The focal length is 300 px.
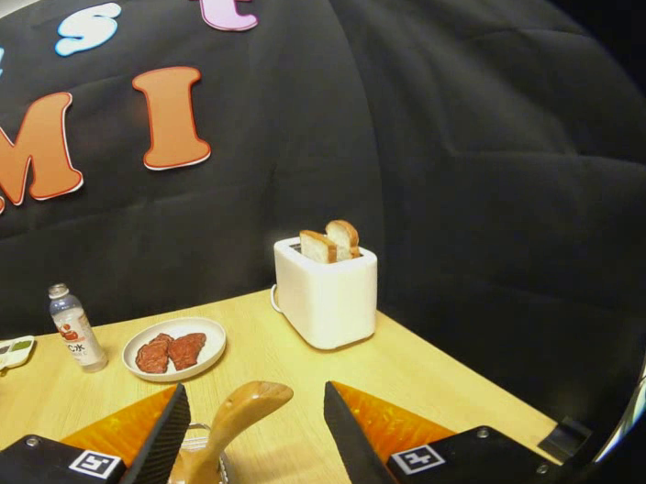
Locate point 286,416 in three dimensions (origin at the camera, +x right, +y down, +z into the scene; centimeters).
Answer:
(-3.1, 23.8, 29.7)

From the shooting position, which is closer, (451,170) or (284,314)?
(284,314)

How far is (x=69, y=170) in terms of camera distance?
0.475 metres

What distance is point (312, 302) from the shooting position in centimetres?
40.8

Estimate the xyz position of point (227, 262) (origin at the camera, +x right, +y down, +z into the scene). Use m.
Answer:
(-0.241, 0.059, 0.713)

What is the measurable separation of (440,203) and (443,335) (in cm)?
40.4

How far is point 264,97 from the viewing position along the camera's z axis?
0.659 m

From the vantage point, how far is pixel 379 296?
926 millimetres

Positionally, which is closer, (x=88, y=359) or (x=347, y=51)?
(x=88, y=359)

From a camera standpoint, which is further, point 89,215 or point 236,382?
point 89,215

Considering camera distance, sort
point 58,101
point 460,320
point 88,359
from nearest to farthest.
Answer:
point 88,359, point 58,101, point 460,320

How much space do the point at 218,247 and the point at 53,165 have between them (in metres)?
0.490

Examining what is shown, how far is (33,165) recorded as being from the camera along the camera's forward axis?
41.7 centimetres

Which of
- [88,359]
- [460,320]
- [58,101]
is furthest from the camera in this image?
[460,320]

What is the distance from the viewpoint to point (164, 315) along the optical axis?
59.9 centimetres

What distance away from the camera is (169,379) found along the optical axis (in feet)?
1.160

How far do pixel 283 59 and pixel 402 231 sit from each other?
0.630 meters

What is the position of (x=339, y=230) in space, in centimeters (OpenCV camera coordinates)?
(2.5, -1.9, 44.0)

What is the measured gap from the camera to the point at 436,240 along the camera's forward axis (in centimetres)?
74.1

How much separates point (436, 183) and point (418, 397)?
1.872 ft

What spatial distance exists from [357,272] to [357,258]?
2.3 centimetres

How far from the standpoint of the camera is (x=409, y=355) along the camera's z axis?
0.402 meters

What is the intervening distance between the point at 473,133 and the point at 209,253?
729 mm
